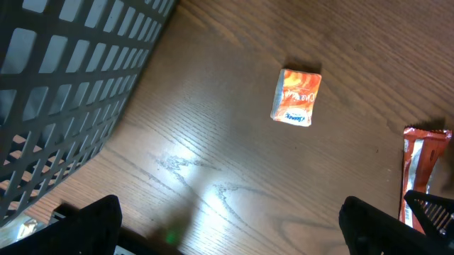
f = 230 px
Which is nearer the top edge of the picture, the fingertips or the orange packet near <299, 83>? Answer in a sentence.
The orange packet near <299, 83> is nearer the top of the picture than the fingertips.
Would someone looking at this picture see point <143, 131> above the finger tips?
Yes.
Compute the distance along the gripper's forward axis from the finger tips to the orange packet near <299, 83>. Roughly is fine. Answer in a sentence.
It's 24 centimeters.
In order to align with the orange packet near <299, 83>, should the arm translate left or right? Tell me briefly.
My answer: right.
